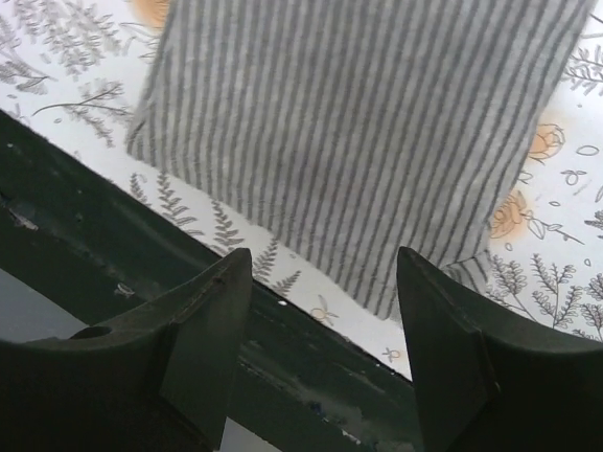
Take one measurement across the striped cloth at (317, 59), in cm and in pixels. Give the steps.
Actual size ≈ 17.8 cm
Endpoints: (172, 1), (529, 146)
Size in the image = √((529 - 172)² + (146 - 1)²) = 385 px
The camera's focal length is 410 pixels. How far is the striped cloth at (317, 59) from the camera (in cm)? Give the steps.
Depth = focal length · actual size / size in the image = 410 · 17.8 / 385 = 19.0 cm
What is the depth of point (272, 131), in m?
0.207
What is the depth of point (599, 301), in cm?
20.5
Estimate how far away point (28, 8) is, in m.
0.210
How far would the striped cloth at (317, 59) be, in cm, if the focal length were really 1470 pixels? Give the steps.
Depth = focal length · actual size / size in the image = 1470 · 17.8 / 385 = 68.0 cm
